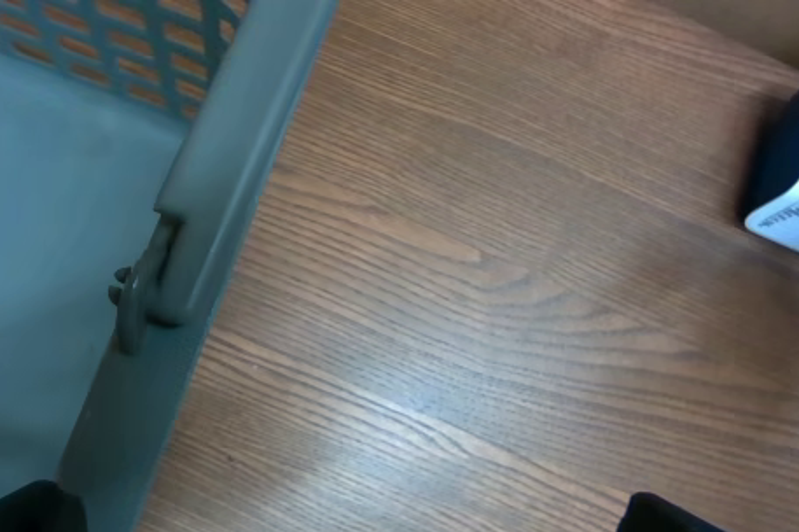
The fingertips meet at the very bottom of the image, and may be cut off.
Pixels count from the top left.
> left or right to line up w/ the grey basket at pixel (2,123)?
left
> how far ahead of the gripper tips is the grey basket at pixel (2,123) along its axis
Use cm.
32.5
